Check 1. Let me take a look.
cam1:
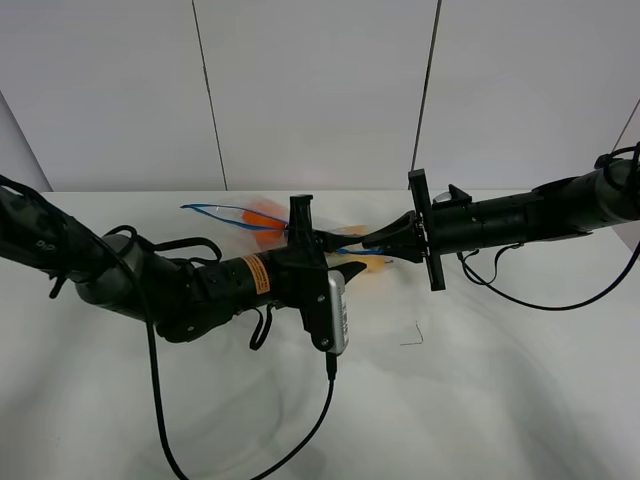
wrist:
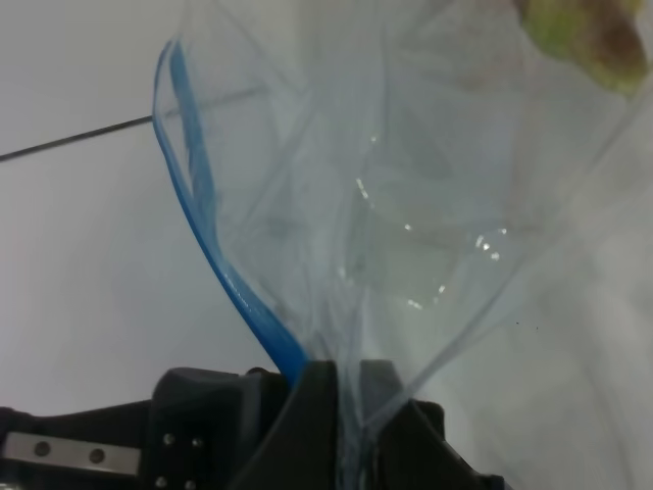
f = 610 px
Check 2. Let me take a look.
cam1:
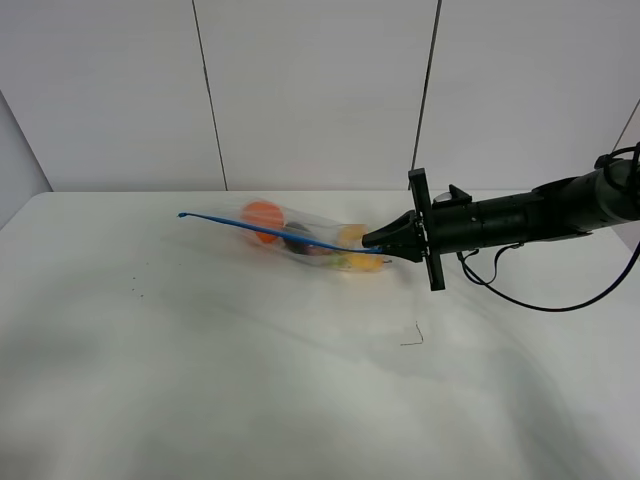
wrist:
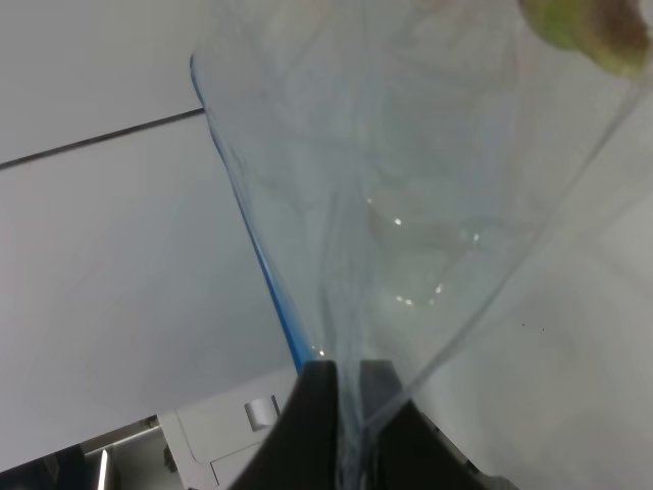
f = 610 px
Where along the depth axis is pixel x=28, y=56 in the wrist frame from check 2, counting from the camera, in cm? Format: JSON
{"estimate_cm": 57.1}
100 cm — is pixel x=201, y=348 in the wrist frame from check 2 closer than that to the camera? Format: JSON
{"estimate": true}
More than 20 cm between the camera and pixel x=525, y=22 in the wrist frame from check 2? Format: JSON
{"estimate": true}
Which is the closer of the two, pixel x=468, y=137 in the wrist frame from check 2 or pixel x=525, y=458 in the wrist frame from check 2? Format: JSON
{"estimate": "pixel x=468, y=137 in the wrist frame from check 2"}
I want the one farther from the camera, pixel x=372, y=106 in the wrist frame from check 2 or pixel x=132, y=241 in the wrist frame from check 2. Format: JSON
{"estimate": "pixel x=132, y=241 in the wrist frame from check 2"}
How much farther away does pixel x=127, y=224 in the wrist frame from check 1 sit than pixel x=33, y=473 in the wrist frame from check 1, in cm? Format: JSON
{"estimate_cm": 55.4}
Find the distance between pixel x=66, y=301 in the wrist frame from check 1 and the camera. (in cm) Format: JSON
{"estimate_cm": 65.5}
